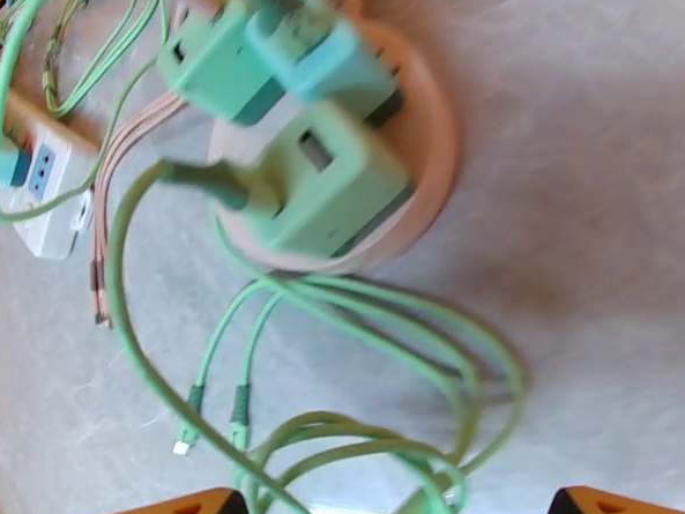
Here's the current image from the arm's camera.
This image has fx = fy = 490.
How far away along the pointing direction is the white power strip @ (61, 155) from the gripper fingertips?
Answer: 18.7 centimeters
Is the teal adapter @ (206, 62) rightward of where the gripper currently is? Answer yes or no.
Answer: no
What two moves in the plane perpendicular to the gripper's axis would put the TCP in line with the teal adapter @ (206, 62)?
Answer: left by 6.4 centimeters, then up by 7.6 centimeters
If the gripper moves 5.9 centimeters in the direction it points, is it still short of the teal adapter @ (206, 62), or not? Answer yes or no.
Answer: yes
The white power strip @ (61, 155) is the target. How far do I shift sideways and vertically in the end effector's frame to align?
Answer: left by 21.1 centimeters, then up by 2.9 centimeters
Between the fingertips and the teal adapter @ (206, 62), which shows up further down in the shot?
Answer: the fingertips
